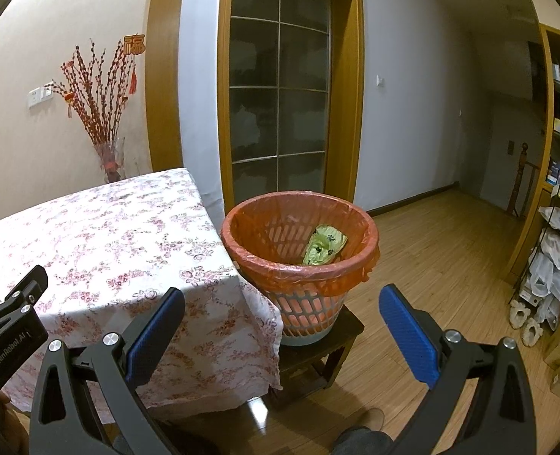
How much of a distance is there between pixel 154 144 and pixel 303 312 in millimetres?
1007

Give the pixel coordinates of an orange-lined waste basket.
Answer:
(300, 240)

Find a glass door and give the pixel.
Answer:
(279, 100)

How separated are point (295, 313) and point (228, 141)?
0.992 m

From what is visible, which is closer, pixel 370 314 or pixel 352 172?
pixel 370 314

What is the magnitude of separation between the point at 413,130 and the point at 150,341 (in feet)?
8.008

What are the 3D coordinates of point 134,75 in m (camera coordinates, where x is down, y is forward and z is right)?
(-0.392, 0.427, -0.381)

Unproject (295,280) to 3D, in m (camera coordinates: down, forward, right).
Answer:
(0.070, 0.307, 0.020)

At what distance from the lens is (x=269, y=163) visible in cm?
164.0

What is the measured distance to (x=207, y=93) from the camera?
38.19 inches

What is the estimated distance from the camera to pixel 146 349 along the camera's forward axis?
0.070 metres

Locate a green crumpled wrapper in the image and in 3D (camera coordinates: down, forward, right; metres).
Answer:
[325, 245], at (0.040, 0.514, 0.101)

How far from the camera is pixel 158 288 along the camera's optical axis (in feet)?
0.822

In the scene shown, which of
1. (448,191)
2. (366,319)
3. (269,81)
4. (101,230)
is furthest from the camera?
(448,191)

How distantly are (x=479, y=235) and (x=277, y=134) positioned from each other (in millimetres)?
2192

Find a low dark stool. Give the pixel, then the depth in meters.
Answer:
(314,351), 0.486 meters

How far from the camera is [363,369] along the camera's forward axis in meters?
0.825

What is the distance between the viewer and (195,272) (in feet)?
0.922

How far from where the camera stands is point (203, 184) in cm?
118.2

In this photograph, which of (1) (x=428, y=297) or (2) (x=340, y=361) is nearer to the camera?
(2) (x=340, y=361)

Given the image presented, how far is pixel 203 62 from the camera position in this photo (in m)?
0.881
